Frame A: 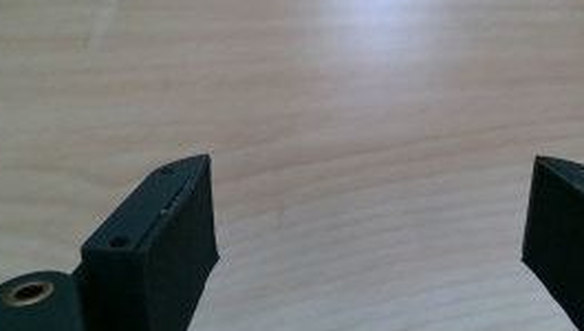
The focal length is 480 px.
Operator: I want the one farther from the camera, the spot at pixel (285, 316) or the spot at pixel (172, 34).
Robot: spot at pixel (172, 34)
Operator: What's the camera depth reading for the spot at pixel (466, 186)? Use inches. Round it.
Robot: 7
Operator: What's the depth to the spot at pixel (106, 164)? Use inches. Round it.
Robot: 7
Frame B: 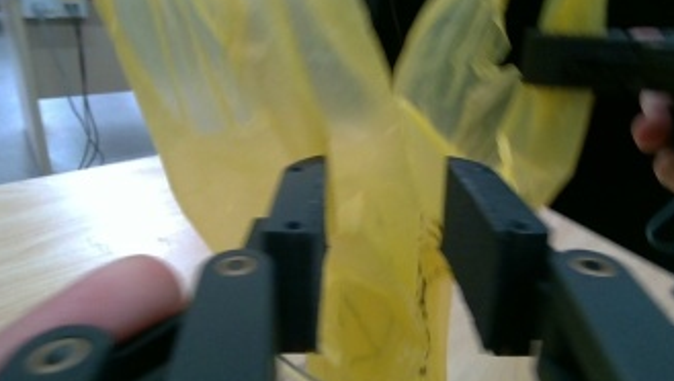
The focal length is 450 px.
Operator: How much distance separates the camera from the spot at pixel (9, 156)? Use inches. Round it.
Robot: 69
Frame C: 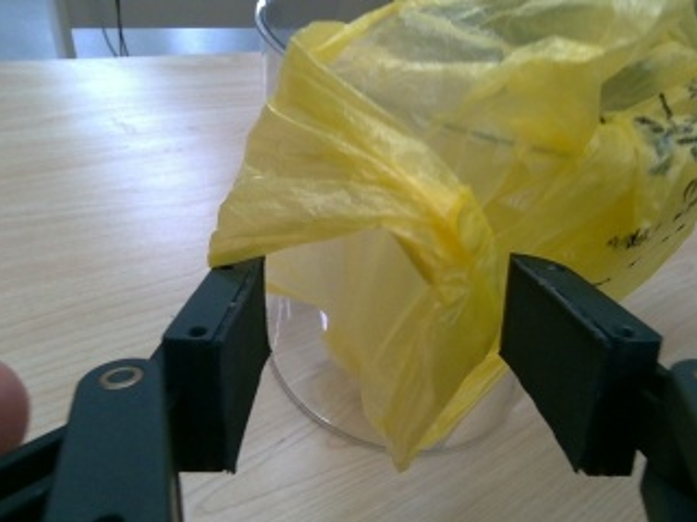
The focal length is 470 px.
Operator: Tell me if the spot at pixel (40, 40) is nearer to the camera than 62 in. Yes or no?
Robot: no
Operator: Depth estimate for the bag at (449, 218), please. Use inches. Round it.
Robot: 4
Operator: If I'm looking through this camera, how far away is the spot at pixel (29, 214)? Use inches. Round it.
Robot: 11
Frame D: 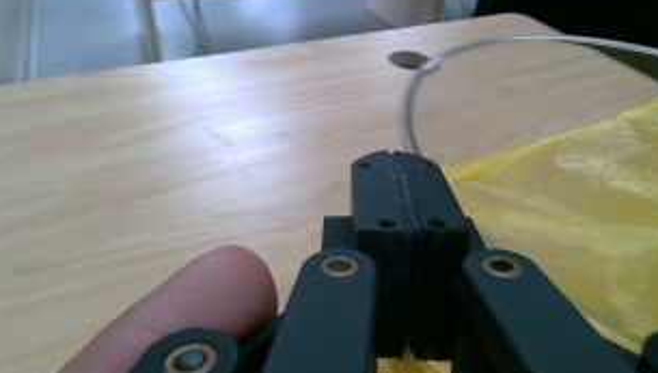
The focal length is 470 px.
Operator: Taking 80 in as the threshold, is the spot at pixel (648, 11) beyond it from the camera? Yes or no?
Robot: no
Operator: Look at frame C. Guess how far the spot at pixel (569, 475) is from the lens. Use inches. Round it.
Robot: 9
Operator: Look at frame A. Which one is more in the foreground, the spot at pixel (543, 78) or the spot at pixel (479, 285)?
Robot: spot at pixel (479, 285)
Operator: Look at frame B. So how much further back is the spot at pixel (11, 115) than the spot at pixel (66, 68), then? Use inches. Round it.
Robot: 25
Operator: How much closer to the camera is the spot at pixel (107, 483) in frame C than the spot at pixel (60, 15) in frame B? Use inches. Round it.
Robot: 52
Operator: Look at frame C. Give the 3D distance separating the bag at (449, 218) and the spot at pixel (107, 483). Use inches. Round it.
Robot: 3
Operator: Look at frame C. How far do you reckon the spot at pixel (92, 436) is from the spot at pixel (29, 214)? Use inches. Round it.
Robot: 11
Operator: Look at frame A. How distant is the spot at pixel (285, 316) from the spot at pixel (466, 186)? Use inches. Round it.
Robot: 3
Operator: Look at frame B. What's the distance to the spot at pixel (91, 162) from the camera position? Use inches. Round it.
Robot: 72
